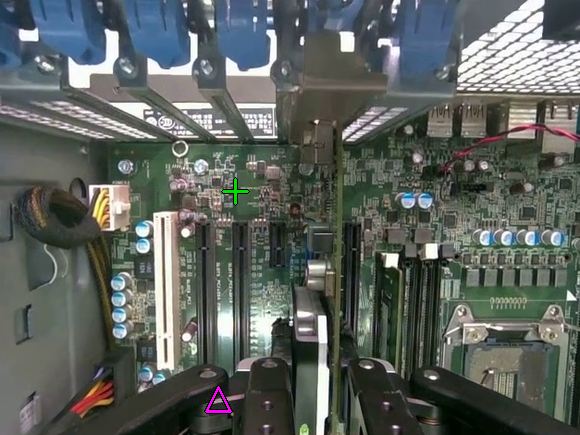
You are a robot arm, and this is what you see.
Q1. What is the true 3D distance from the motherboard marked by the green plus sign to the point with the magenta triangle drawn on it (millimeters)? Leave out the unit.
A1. 127

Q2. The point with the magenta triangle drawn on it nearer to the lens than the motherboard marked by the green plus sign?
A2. yes

